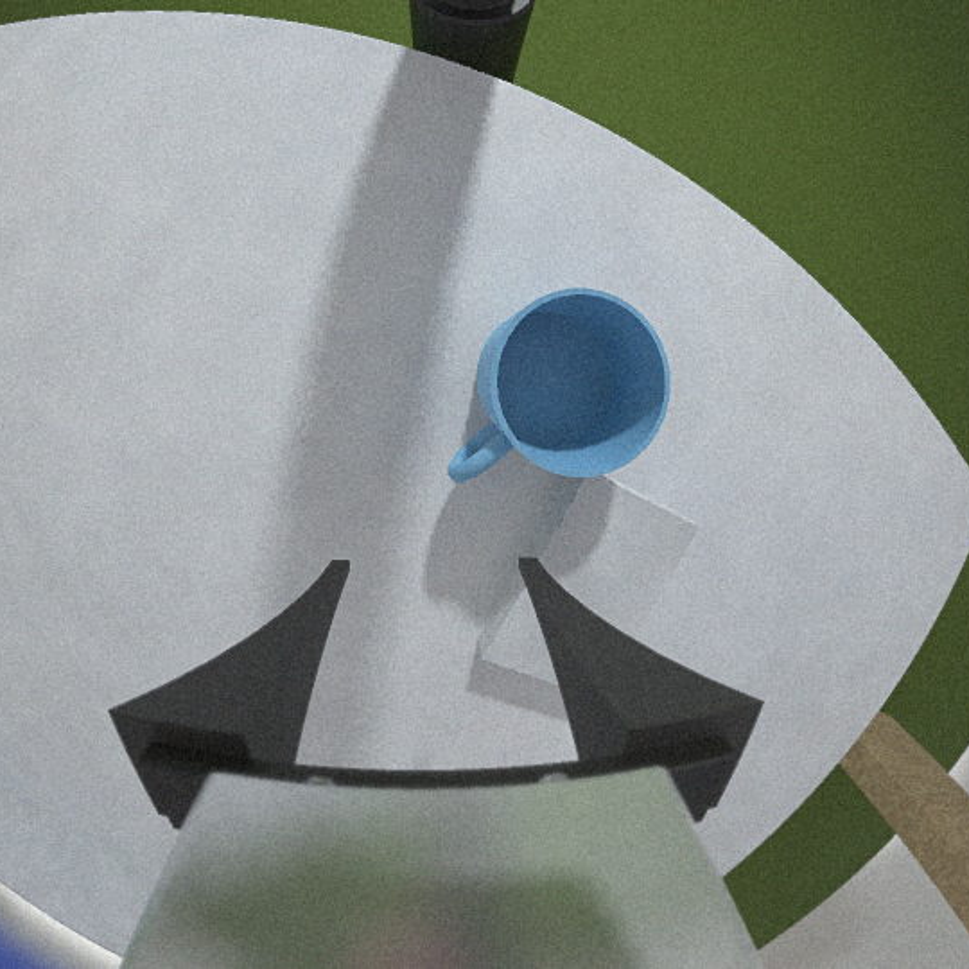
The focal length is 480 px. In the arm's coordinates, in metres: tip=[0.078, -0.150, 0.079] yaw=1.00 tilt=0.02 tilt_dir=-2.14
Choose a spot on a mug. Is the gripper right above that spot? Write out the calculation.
Mug: pixel (569, 386)
Going straight down, the gripper lands at: (436, 473)
Offset right in the picture: about 0.083 m
Offset up in the picture: about 0.056 m
Picture right, in the arm's axes = (cos(yaw), sin(yaw)) = (cos(1.00), sin(1.00)) = (0.540, 0.841)
Picture up, in the arm's axes = (-sin(yaw), cos(yaw)) = (-0.841, 0.540)
Move = offset right * picture right + offset up * picture up = 0.083 * (0.540, 0.841) + 0.056 * (-0.841, 0.540) = (-0.002, 0.100) m
Target = tip + move = (0.078, -0.150) + (-0.002, 0.100) = (0.076, -0.050) m
Distance to move = sqrt((-0.002)^2 + 0.100^2) = 0.100 m
Lined up (within 0.02 m)? 0.100 >= 0.02, so no
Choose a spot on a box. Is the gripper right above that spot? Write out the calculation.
Box: pixel (594, 564)
Going straight down, the gripper lands at: (436, 473)
Offset right in the picture: about 0.098 m
Offset up in the picture: about -0.051 m
Picture right, in the arm's axes = (cos(yaw), sin(yaw)) = (cos(1.00), sin(1.00)) = (0.540, 0.841)
Picture up, in the arm's axes = (-sin(yaw), cos(yaw)) = (-0.841, 0.540)
Move = offset right * picture right + offset up * picture up = 0.098 * (0.540, 0.841) + (-0.051) * (-0.841, 0.540) = (0.096, 0.055) m
Target = tip + move = (0.078, -0.150) + (0.096, 0.055) = (0.174, -0.095) m
Distance to move = sqrt(0.096^2 + 0.055^2) = 0.111 m
Lined up (within 0.02 m)? 0.111 >= 0.02, so no
